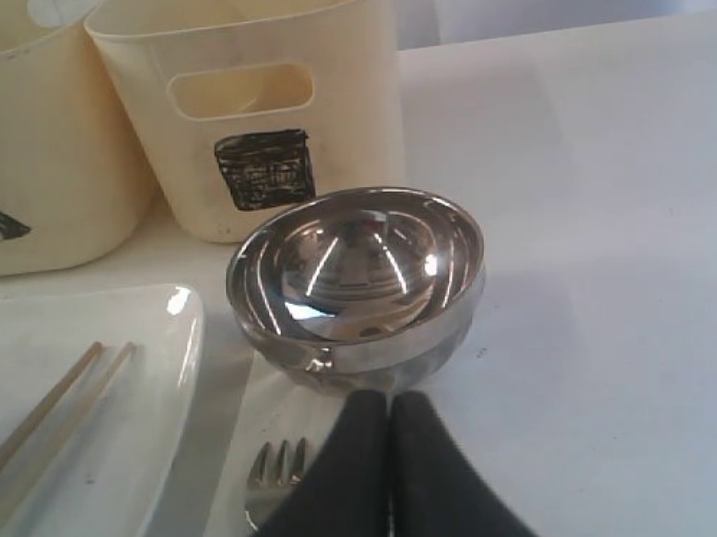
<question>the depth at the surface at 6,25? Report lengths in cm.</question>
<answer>58.8 cm</answer>
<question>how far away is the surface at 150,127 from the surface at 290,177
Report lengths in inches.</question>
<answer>3.4 in</answer>
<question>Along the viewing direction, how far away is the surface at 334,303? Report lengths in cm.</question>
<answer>36.2 cm</answer>
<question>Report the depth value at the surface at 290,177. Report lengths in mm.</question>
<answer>442 mm</answer>
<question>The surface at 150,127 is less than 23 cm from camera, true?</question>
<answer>no</answer>
